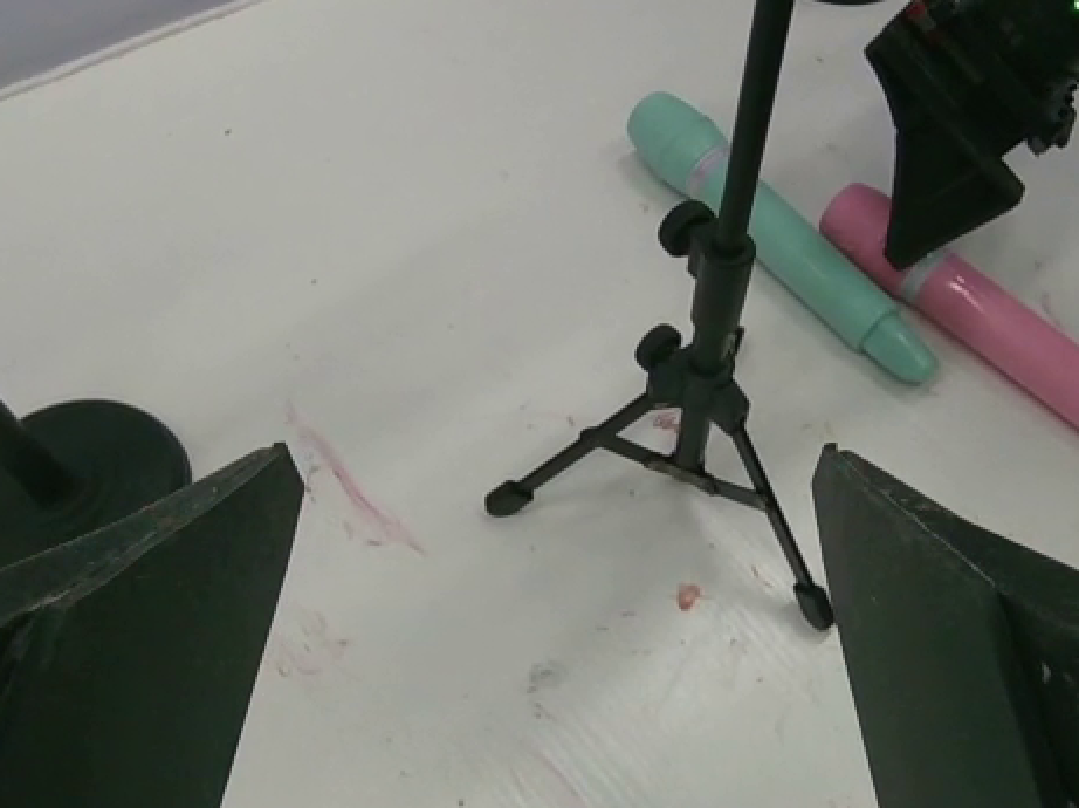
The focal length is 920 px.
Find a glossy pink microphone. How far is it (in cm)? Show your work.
Position in the image: (1042, 359)
Edge pixels: (1004, 373), (1045, 319)
Apparent span = sqrt((1045 - 1004)^2 + (373 - 319)^2) = 68 px
Physical span: about 3.4 cm
Depth = focal length * physical span / apparent span = 920 * 3.4 / 68 = 46.0 cm
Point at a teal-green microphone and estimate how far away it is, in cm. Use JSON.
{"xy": [677, 141], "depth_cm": 53.7}
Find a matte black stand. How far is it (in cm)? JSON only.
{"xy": [59, 474], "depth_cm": 41.3}
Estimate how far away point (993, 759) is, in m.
0.084
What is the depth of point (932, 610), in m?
0.099
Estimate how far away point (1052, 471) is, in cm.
45.1
